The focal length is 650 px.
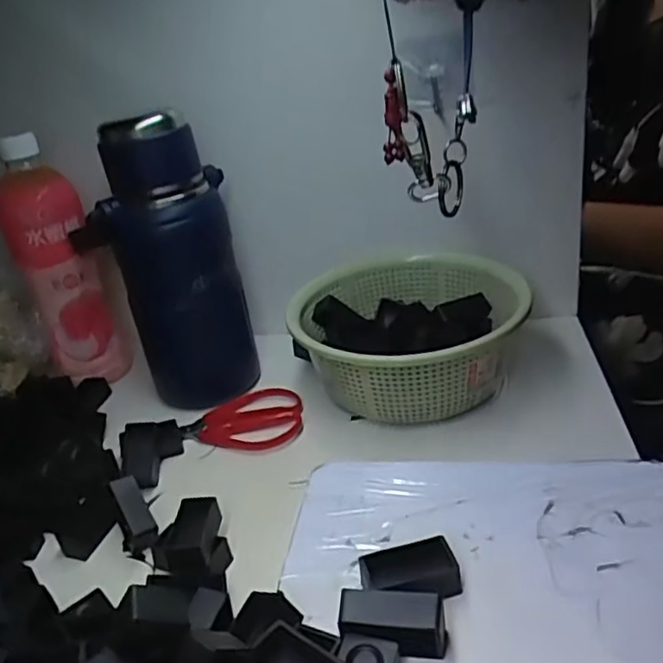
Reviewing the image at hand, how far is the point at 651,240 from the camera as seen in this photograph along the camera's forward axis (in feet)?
2.458

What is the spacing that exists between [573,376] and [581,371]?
0.010 meters

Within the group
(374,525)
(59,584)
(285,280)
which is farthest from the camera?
(285,280)

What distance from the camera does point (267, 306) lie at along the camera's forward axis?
2.505 feet

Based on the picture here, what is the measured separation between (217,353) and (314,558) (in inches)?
8.94

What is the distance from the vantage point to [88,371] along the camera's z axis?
0.563 m

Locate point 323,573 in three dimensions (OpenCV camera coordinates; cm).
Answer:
(-0.4, 11.6, 31.0)

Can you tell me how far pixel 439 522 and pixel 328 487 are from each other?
0.224ft

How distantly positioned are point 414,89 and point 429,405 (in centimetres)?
26.8

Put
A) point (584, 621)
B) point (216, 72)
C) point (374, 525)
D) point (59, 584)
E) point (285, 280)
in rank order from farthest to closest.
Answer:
point (285, 280) → point (216, 72) → point (59, 584) → point (374, 525) → point (584, 621)

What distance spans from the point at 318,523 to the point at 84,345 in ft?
1.019

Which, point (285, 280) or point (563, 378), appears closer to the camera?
point (563, 378)

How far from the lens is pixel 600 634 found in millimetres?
266

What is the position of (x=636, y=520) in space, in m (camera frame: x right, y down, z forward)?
(0.148, 0.092, 0.313)

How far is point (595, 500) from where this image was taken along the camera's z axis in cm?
33.0

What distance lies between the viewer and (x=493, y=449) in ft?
1.551

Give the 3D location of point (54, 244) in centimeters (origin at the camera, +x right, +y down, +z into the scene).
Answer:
(-22.1, -6.9, 51.6)

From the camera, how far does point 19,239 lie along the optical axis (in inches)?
20.10

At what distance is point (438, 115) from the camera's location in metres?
0.499

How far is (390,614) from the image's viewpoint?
26.0 centimetres

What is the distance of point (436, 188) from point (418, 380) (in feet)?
0.399

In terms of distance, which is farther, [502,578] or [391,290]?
[391,290]

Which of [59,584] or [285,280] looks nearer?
[59,584]
